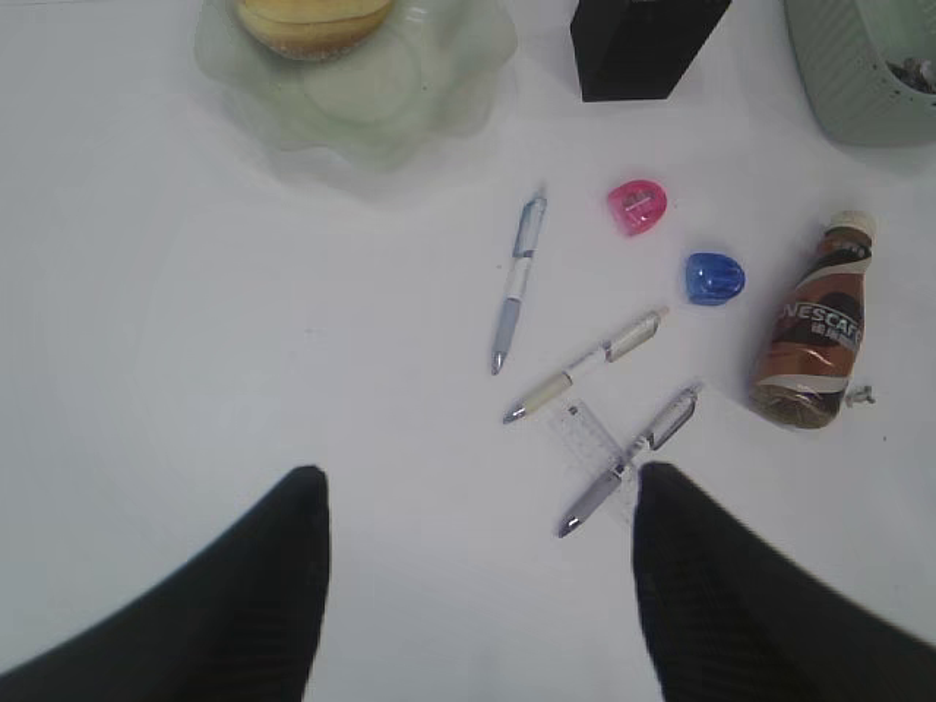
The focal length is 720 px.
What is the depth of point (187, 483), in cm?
45.2
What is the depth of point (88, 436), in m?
0.452
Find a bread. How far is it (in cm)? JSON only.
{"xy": [310, 29], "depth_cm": 49.2}
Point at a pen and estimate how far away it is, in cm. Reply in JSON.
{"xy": [531, 220], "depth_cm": 52.3}
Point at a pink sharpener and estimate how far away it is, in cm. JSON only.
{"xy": [638, 204], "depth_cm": 53.0}
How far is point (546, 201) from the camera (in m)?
0.532
